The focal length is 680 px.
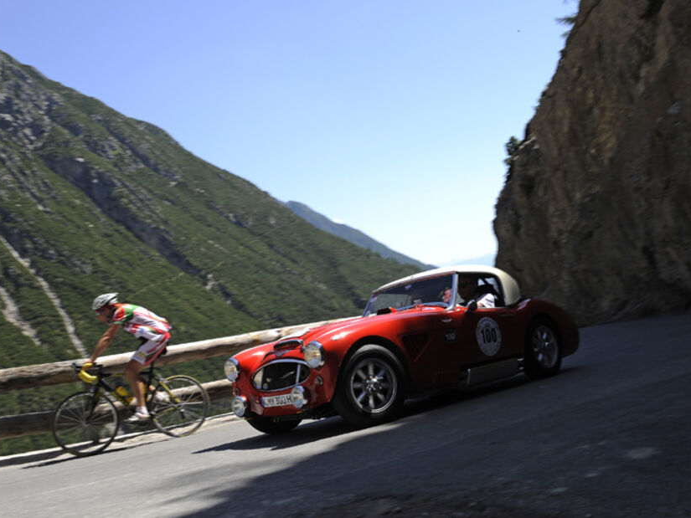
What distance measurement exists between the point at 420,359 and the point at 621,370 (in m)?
2.41

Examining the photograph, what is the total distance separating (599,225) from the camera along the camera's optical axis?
21.4 m

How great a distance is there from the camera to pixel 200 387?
9122 millimetres

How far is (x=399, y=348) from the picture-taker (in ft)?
21.1

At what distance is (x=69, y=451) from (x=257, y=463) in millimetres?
3773

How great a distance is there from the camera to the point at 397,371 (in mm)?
6400

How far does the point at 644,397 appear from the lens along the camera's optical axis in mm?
5326

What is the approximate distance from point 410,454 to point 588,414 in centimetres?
140

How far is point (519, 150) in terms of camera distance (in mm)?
30362

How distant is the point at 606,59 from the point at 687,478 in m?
21.7

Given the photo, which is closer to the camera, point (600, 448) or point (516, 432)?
point (600, 448)

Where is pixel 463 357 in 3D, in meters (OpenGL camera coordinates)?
(1.20, -1.01, -6.94)

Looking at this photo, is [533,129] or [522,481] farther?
[533,129]

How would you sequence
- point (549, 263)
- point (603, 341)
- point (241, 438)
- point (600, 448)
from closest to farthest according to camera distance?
point (600, 448)
point (241, 438)
point (603, 341)
point (549, 263)

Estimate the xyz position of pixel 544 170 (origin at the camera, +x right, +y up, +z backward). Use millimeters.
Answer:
(7909, 3534, -27109)

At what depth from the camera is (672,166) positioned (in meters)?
17.7

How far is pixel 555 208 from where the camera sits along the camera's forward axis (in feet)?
84.8

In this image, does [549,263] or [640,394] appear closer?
[640,394]

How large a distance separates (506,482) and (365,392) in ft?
9.42

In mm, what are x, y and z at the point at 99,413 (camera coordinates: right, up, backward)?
(-2999, -1889, -8372)

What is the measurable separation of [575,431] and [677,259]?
14.7 meters

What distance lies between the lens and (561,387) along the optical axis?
6.88m

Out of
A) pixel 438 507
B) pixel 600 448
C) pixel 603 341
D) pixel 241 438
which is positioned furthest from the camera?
pixel 603 341
